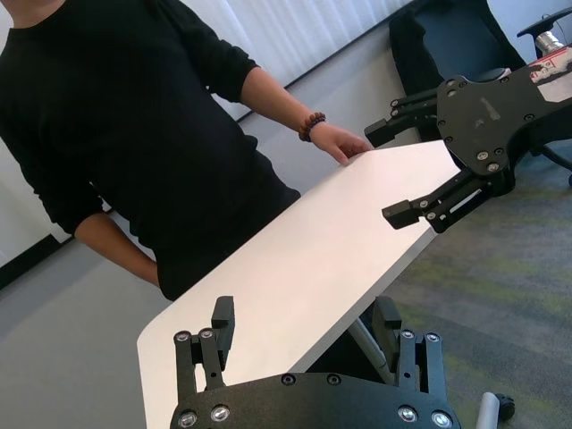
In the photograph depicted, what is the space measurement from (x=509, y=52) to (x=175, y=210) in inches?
74.01

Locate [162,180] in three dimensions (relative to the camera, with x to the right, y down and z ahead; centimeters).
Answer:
(-24.5, -7.6, 71.6)

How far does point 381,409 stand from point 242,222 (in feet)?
2.35

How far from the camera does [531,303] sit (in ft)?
3.70

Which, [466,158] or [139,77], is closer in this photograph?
[466,158]

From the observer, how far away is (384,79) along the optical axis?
5.689 ft

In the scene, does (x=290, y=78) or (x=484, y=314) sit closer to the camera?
(x=484, y=314)

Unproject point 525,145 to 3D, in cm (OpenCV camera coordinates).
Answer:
(14.6, -4.4, 20.8)

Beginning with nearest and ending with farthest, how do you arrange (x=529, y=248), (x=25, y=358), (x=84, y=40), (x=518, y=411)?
(x=84, y=40)
(x=518, y=411)
(x=25, y=358)
(x=529, y=248)

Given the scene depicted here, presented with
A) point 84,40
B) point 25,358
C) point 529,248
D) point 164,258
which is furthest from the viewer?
point 529,248

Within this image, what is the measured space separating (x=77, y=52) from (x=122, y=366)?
3.532 feet

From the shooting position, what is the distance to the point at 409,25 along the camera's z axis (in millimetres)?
1565

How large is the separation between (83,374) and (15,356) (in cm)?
21.5

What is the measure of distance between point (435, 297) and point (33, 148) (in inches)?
54.83

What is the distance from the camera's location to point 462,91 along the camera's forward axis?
0.23 meters

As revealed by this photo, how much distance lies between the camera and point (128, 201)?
2.401 ft

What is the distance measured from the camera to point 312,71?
5.085 ft

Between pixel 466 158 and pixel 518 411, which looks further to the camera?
pixel 518 411

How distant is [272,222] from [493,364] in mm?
832

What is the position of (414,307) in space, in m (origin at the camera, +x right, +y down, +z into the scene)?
(0.535, 0.363, 1.413)

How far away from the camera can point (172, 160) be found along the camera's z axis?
70.8 centimetres

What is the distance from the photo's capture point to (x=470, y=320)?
121.1 centimetres

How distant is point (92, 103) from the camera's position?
64.2 centimetres
